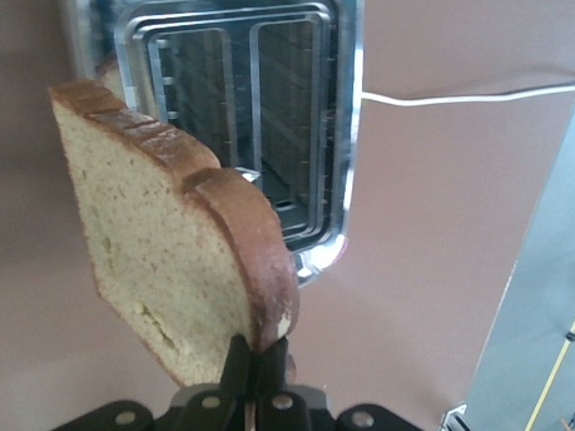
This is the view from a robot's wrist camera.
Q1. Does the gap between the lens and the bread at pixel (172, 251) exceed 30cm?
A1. no

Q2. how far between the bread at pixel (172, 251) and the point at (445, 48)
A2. about 47.2cm

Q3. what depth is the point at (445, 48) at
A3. about 53.6cm

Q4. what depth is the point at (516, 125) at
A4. about 65.1cm

